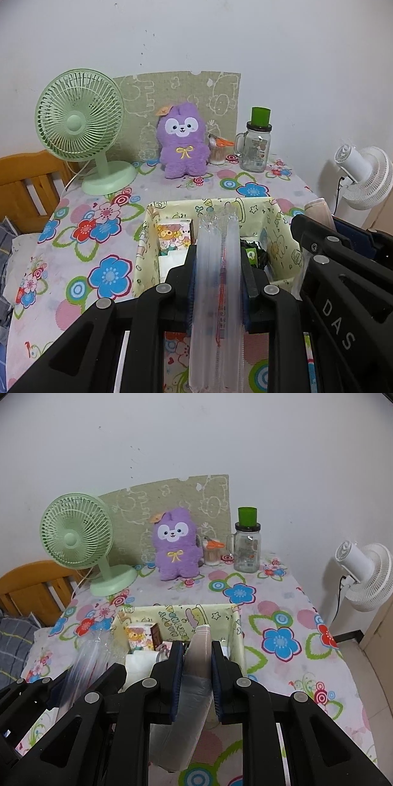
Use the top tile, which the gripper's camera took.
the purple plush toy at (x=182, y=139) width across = 129 millimetres
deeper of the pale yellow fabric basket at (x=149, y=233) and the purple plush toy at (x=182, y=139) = The purple plush toy
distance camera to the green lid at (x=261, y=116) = 485 millimetres
